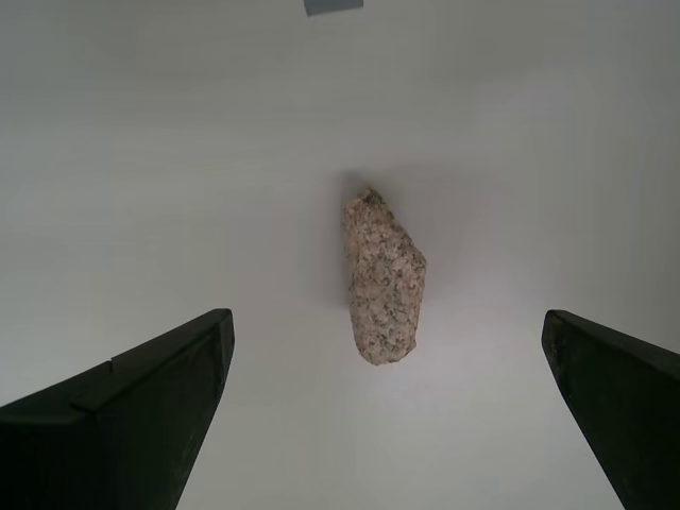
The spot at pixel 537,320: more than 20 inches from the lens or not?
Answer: no
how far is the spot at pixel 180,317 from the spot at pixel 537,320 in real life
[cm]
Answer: About 18.9 centimetres.
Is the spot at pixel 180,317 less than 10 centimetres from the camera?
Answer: no
